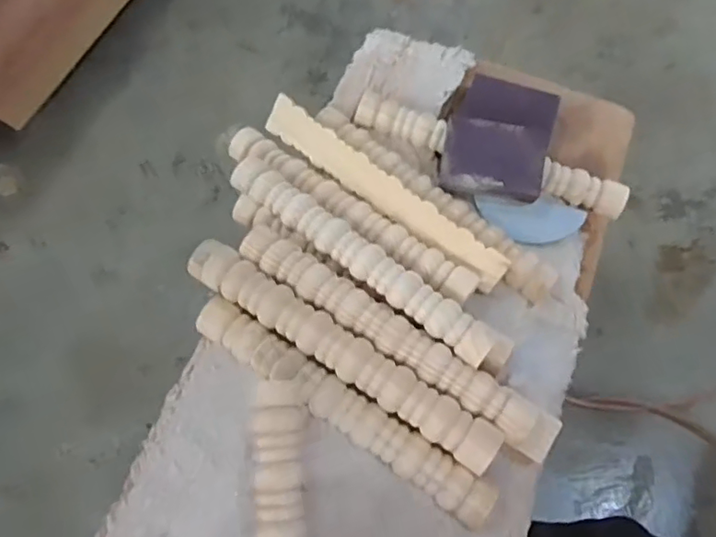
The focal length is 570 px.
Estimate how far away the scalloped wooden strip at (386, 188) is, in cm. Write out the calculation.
Opposite edges: (272, 110), (500, 277)
True size ≈ 27.0 cm
Size in pixels = sqrt((500 - 272)^2 + (277 - 110)^2) = 283 px
Distance from the camera = focal length * true size / size in pixels = 570 * 27.0 / 283 = 54.4 cm
